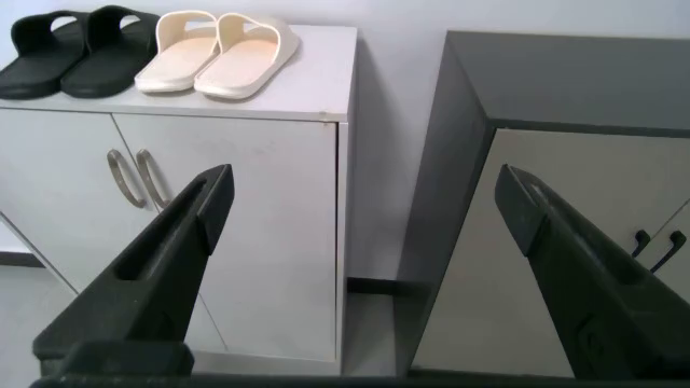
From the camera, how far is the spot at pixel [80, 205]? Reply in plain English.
As far as I can tell, the spot at pixel [80, 205] is 57.5 cm from the camera.
